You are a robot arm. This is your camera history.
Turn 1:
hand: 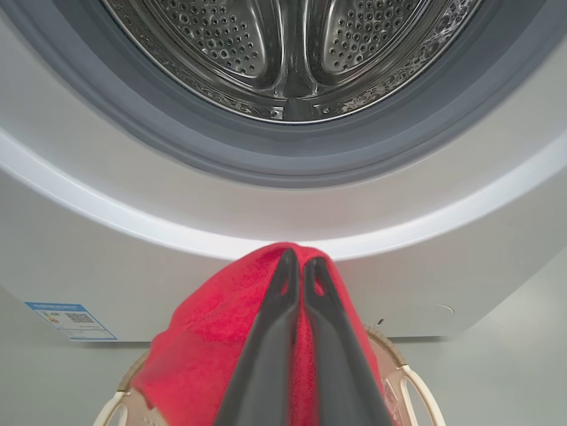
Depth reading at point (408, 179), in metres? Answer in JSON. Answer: {"result_m": 0.231}
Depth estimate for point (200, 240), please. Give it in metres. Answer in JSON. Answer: {"result_m": 0.257}
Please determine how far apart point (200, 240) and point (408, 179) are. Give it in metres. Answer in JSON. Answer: {"result_m": 0.182}
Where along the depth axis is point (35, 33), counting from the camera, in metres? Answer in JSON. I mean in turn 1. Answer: {"result_m": 0.165}
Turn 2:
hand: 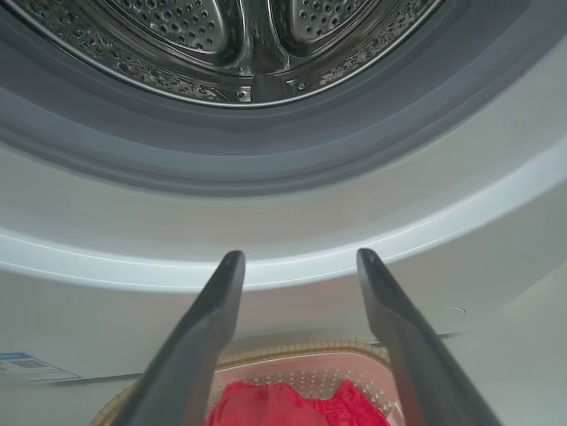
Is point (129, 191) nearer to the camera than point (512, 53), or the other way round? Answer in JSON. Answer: {"result": "point (512, 53)"}
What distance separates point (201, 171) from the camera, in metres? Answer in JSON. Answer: {"result_m": 0.163}
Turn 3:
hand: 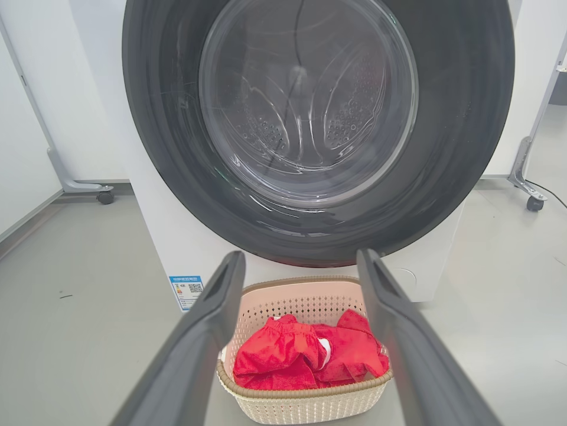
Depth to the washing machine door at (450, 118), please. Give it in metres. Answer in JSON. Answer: {"result_m": 0.335}
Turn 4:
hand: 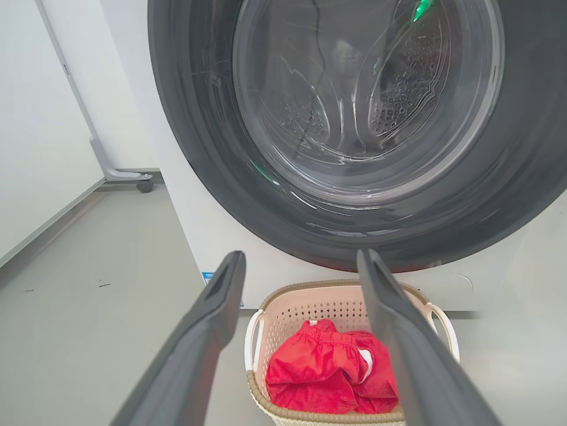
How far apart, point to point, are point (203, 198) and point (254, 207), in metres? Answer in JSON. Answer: {"result_m": 0.107}
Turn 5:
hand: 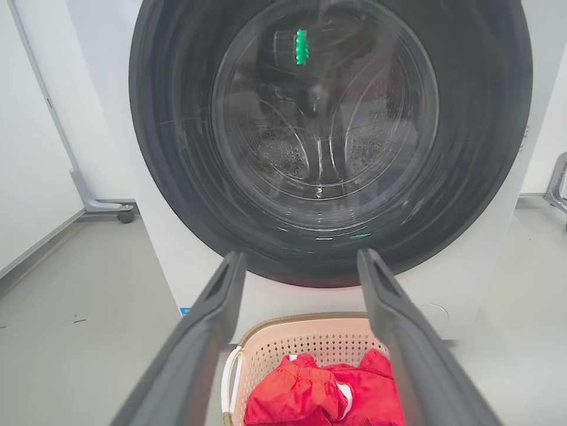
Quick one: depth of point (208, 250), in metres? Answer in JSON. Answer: {"result_m": 0.496}
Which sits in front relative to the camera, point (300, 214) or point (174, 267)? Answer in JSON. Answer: {"result": "point (300, 214)"}
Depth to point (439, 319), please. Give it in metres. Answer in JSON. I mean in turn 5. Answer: {"result_m": 0.532}
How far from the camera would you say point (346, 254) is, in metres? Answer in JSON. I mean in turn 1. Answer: {"result_m": 0.262}
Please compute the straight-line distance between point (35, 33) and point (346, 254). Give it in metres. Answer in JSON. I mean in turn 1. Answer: {"result_m": 0.261}
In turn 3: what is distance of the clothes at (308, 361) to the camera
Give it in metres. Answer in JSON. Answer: {"result_m": 0.451}
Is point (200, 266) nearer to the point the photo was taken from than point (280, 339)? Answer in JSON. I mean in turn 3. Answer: {"result": false}
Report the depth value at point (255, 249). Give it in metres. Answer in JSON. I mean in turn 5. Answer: {"result_m": 0.430}
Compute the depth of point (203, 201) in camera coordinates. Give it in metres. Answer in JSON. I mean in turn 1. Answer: {"result_m": 0.247}
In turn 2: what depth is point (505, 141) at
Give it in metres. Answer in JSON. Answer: {"result_m": 0.157}
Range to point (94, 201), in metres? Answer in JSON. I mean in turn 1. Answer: {"result_m": 0.232}
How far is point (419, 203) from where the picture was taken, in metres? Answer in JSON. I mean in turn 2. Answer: {"result_m": 0.189}
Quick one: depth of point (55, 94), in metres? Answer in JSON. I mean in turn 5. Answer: {"result_m": 1.050}
